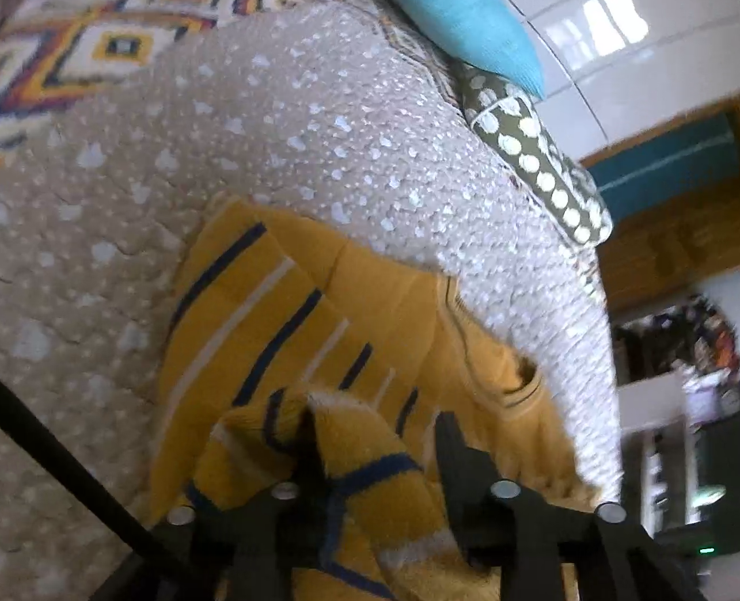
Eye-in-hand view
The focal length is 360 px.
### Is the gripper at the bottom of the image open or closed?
It appears to be open.

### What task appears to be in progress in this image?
Folding or handling a garment.

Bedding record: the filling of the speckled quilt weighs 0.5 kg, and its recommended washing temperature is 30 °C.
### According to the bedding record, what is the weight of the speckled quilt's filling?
0.5 kg

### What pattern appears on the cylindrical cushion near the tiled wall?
The cushion bears rows of whitish dots on a dark olive-green background.

### Which sits closer to the camera, the point at column 653, row 331 or the mustard-yellow small garment at column 307, row 312, in this frame?
the mustard-yellow small garment at column 307, row 312

### Quick one: depth of the beige speckled quilt at column 261, row 134? Measure in millimetres.
approx. 212 millimeters

